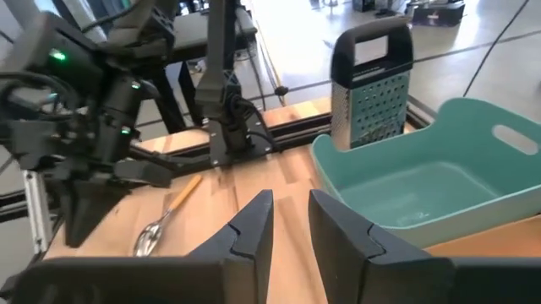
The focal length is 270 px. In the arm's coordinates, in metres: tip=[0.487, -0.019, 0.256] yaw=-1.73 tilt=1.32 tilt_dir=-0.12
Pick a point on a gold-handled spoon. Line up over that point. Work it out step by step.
Gold-handled spoon: at (165, 218)
Where the gripper would land: below the picture
Error right in the picture ≈ -0.232 m
Error up in the picture ≈ 0.246 m
Picture right, in the arm's axes = (cos(yaw), sin(yaw)) = (cos(-1.73), sin(-1.73)) = (-0.159, -0.987)
Picture up, in the arm's axes = (-sin(yaw), cos(yaw)) = (0.987, -0.159)
Move = error right × picture right + error up × picture up = -0.232 × (-0.159, -0.987) + 0.246 × (0.987, -0.159) = (0.280, 0.190) m
Target = tip + move = (0.487, -0.019) + (0.280, 0.190) = (0.767, 0.171) m
Distance to move = √(0.280² + 0.190²) = 0.338 m
Lined up already (within 0.02 m)? 0.338 ≥ 0.02, so no
